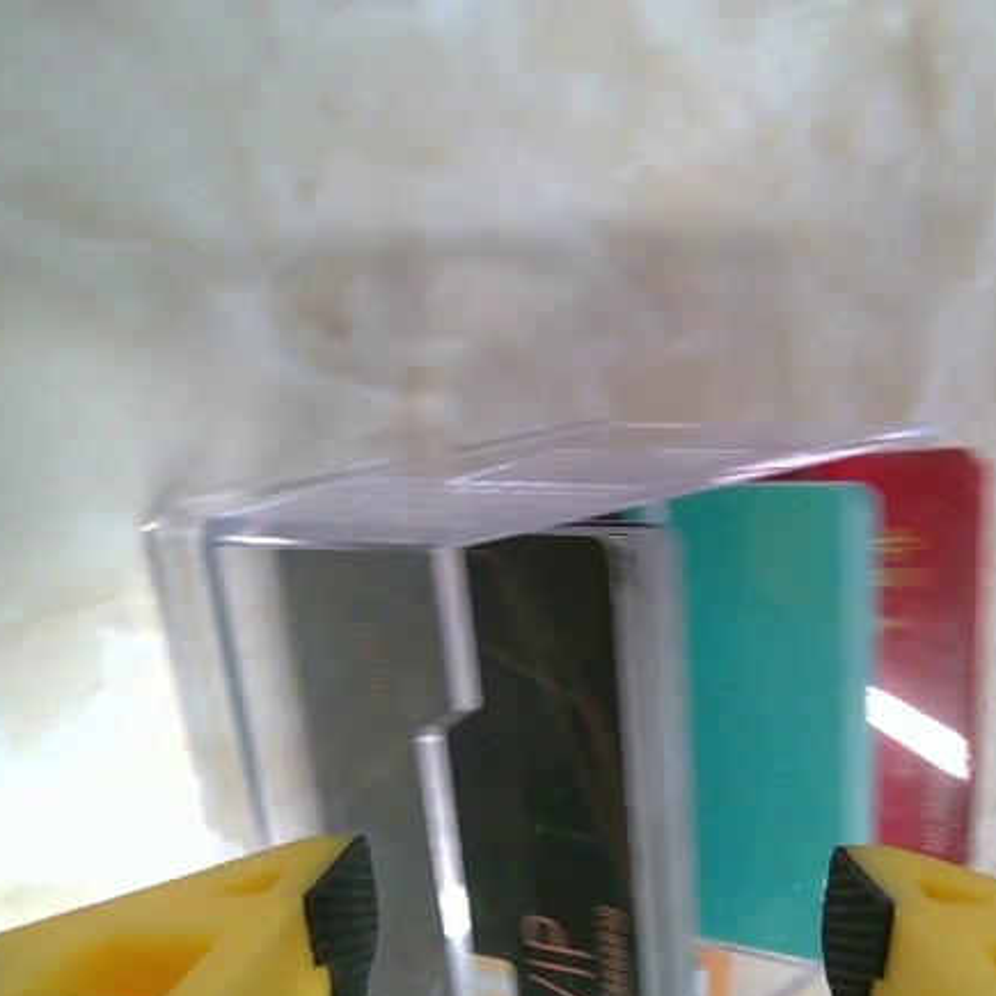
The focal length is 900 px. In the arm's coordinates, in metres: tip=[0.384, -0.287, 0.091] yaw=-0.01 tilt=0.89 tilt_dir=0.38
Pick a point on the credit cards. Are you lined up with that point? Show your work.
Credit cards: at (770, 690)
Going straight down, the gripper lands at: (245, 721)
Offset right in the image ≈ 0.056 m
Offset up in the image ≈ 0.006 m
Image right, in the arm's axes = (cos(yaw), sin(yaw)) = (cos(-0.01), sin(-0.01)) = (1.000, -0.010)
Image up, in the arm's axes = (-sin(yaw), cos(yaw)) = (0.010, 1.000)
Move = offset right × image right + offset up × image up = 0.056 × (1.000, -0.010) + 0.006 × (0.010, 1.000) = (0.056, 0.005) m
Goal = tip + move = (0.384, -0.287) + (0.056, 0.005) = (0.440, -0.282) m
Length of the move = √(0.056² + 0.005²) = 0.056 m
Lined up (within 0.02 m)? 0.056 ≥ 0.02, so no
